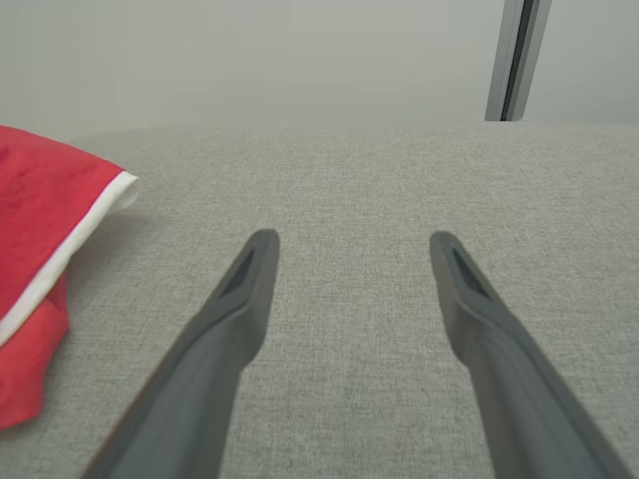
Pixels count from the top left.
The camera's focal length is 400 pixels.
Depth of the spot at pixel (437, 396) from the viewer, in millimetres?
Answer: approx. 170 mm
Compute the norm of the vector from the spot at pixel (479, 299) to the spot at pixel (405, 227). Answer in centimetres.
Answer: approx. 18.0 cm
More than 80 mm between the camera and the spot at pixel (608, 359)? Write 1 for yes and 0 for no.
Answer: 1
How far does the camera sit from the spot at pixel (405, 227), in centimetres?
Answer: approx. 25.5 cm
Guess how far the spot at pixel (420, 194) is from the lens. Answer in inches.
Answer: approx. 11.1 in
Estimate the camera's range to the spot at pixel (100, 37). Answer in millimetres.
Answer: approx. 679 mm
